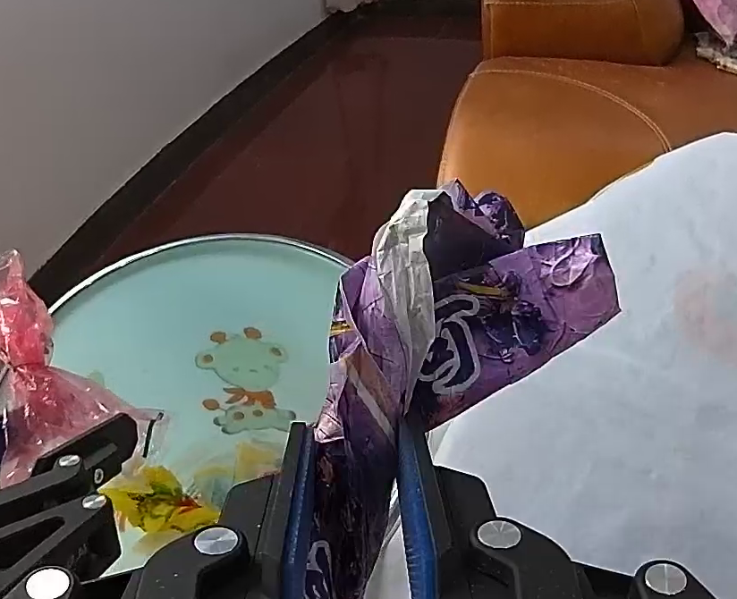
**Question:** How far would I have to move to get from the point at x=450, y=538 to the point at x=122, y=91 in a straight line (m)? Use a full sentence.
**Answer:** The segment joining the point at x=450, y=538 and the point at x=122, y=91 has a length of 1.508 m.

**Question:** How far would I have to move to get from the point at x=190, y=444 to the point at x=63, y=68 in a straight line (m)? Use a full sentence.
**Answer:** The segment joining the point at x=190, y=444 and the point at x=63, y=68 has a length of 1.141 m.

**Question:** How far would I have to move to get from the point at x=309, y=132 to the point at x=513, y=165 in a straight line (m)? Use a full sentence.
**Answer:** The segment joining the point at x=309, y=132 and the point at x=513, y=165 has a length of 1.079 m.

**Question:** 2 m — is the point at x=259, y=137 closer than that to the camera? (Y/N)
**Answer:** Y

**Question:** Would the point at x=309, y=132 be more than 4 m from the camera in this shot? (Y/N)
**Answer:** N

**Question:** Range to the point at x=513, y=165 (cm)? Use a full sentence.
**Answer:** Relative to the camera, the point at x=513, y=165 sits at a depth of 77.3 cm.

